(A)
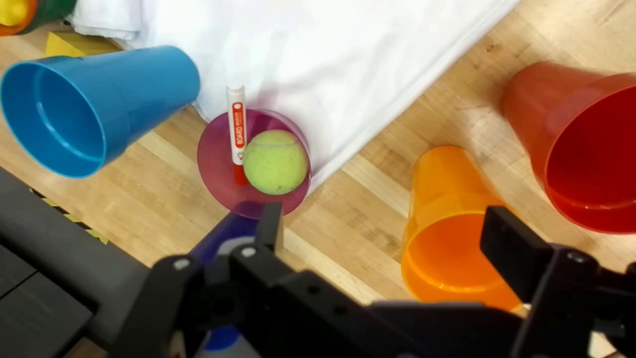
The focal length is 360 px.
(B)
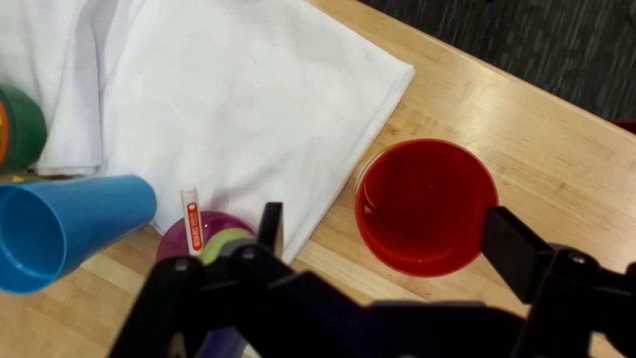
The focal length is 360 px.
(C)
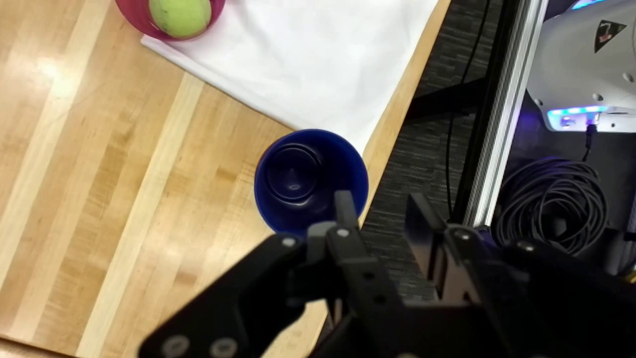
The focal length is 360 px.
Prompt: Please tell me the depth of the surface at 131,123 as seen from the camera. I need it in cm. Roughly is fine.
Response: Roughly 45cm.

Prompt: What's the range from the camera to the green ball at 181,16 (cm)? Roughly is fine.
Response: Roughly 38cm.

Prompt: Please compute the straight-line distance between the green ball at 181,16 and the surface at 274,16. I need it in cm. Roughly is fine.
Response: Roughly 12cm.

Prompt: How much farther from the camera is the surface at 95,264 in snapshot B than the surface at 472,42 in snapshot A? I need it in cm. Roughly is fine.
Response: 13cm.

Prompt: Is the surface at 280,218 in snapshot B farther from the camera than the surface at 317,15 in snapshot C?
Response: No.

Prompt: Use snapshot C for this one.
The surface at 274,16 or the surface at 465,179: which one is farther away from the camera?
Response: The surface at 465,179.

